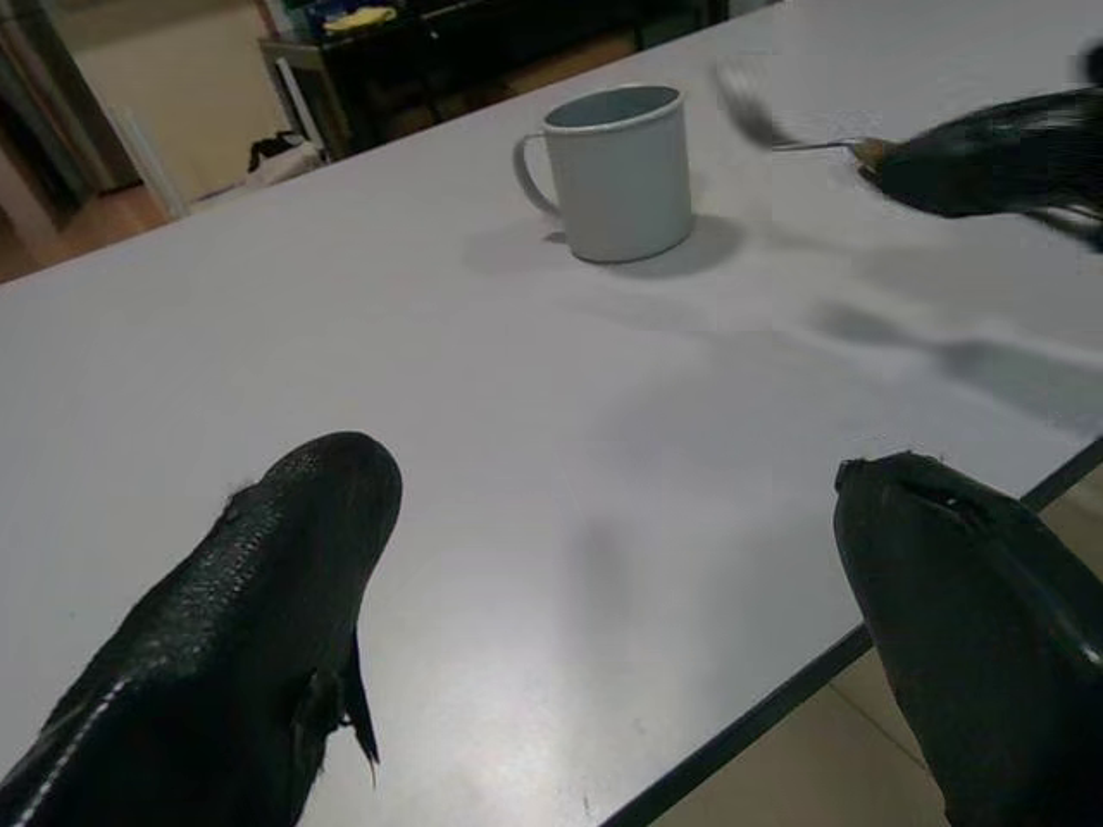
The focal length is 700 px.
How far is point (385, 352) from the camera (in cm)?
37.5
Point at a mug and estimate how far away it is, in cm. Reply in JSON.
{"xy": [607, 167], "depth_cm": 35.4}
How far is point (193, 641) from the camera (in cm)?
5.8
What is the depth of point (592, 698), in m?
0.20
